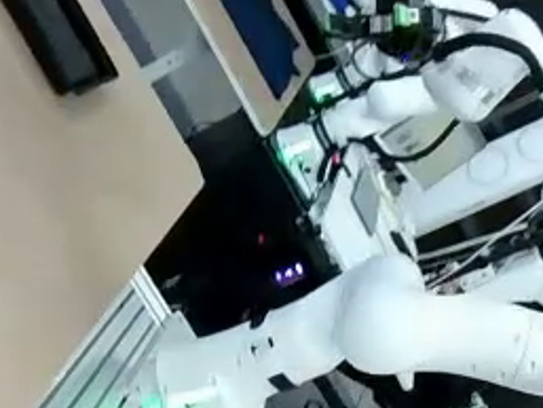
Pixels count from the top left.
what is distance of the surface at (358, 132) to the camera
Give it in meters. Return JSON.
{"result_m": 2.091}
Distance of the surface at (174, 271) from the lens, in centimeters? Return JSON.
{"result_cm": 264.9}
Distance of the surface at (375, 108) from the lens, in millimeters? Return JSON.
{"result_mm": 2018}
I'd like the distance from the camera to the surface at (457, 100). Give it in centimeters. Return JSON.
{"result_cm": 107.6}
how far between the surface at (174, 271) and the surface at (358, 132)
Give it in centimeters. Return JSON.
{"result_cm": 91.2}
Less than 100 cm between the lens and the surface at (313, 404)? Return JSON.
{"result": false}
